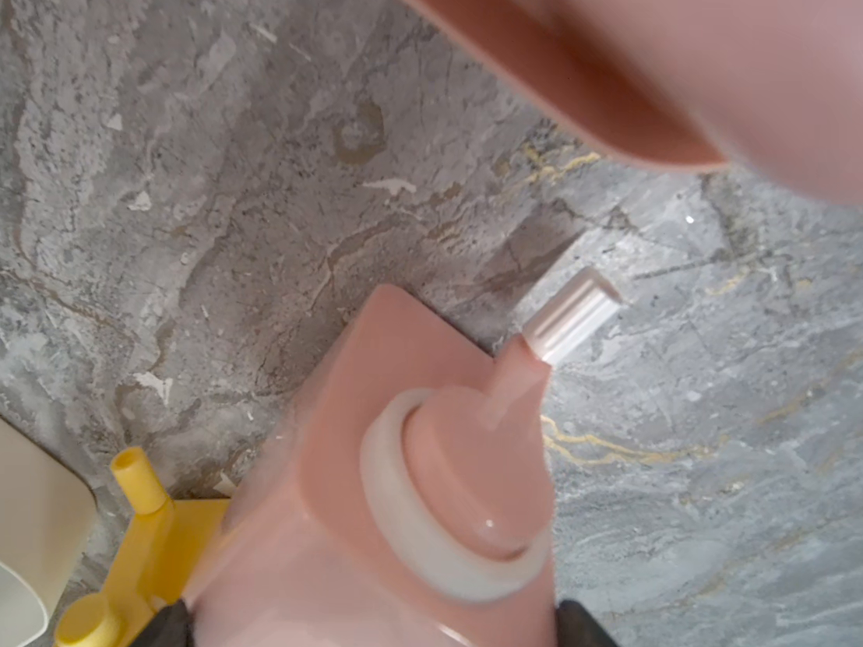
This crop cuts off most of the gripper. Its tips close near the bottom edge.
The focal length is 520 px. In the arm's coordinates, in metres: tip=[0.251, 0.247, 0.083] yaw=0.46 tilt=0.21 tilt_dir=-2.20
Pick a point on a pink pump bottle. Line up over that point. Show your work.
Pink pump bottle: pixel (369, 593)
Spot straight below the gripper: (376, 634)
Gap right in the picture ≈ 0.000 m
Gap up in the picture ≈ 0.020 m
Picture right, in the arm's axes = (cos(yaw), sin(yaw)) = (cos(0.46), sin(0.46)) = (0.896, 0.444)
Picture up, in the arm's axes = (-sin(yaw), cos(yaw)) = (-0.444, 0.896)
Move = gap right × picture right + gap up × picture up = 0.000 × (0.896, 0.444) + 0.020 × (-0.444, 0.896) = (-0.009, 0.018) m
New position = tip + move = (0.251, 0.247) + (-0.009, 0.018) = (0.242, 0.265) m
Distance to move = √((-0.009)² + 0.018²) = 0.02012 m
Lined up before moving (within 0.02 m)? 0.02012 ≥ 0.02, so no
